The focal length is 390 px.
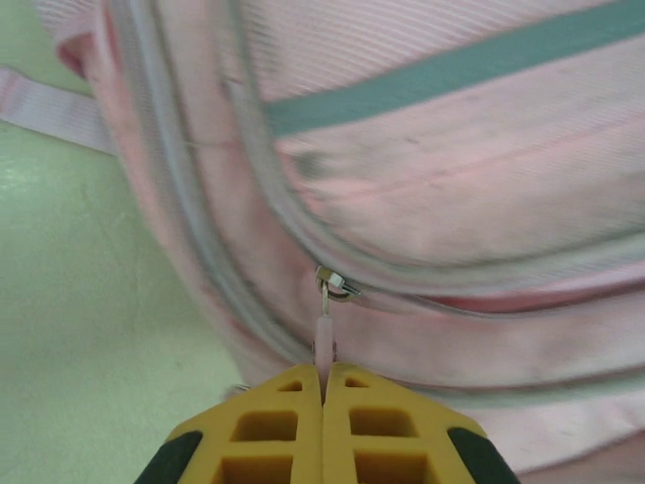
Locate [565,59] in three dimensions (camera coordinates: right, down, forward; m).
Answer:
(0.057, -0.041, 0.089)

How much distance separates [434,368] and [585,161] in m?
0.063

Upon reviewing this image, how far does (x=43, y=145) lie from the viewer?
0.664 ft

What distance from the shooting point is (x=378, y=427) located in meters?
0.073

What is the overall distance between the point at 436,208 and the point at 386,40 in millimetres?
40

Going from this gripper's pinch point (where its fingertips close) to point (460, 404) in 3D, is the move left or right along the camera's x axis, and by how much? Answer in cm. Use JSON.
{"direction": "right", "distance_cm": 3.7}

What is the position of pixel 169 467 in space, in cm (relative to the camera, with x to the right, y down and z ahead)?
(-2.1, 3.2, 5.5)

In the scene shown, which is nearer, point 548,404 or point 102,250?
point 548,404

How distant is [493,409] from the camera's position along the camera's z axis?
0.347ft

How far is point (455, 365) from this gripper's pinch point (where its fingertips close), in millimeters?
37

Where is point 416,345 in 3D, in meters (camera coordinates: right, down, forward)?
(0.026, 0.028, 0.102)

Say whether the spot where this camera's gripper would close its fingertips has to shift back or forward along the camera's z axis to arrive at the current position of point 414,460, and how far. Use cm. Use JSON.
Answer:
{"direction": "back", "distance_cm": 3.4}

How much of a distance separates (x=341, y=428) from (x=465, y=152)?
6.6cm

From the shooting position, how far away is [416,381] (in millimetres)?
104

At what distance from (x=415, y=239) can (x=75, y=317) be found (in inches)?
6.88

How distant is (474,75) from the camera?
89 millimetres

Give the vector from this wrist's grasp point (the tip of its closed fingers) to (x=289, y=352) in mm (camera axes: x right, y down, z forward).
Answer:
(-9, -2, 17)

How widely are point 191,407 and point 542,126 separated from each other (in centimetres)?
18.0

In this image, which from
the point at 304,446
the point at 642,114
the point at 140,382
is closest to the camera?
the point at 304,446

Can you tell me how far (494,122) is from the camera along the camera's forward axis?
0.091 metres

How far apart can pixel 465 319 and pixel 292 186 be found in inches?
2.20

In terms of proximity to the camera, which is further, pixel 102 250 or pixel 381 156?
pixel 102 250

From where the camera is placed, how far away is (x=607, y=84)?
0.294ft

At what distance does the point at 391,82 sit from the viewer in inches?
3.60

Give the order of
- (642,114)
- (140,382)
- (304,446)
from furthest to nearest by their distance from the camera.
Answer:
(140,382), (642,114), (304,446)

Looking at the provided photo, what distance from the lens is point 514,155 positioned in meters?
0.092

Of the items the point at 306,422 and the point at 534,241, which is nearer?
the point at 306,422
